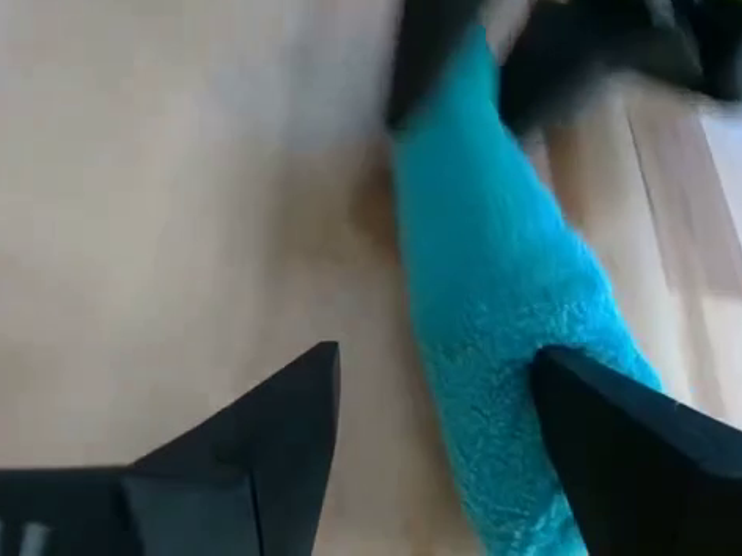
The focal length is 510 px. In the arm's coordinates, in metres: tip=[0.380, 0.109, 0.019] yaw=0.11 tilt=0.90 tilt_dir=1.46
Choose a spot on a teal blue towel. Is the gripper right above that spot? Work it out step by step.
Teal blue towel: pixel (505, 278)
Spot straight below the gripper: (430, 370)
Offset right in the image ≈ 0.012 m
Offset up in the image ≈ 0.016 m
Image right, in the arm's axes = (cos(yaw), sin(yaw)) = (cos(0.11), sin(0.11)) = (0.994, 0.110)
Image up, in the arm's axes = (-sin(yaw), cos(yaw)) = (-0.110, 0.994)
Move = offset right * image right + offset up * image up = 0.012 * (0.994, 0.110) + 0.016 * (-0.110, 0.994) = (0.010, 0.017) m
Goal = tip + move = (0.380, 0.109) + (0.010, 0.017) = (0.390, 0.126) m
Length of the move = sqrt(0.010^2 + 0.017^2) = 0.01972 m
Lined up (within 0.02 m)? 0.01972 < 0.02, so yes
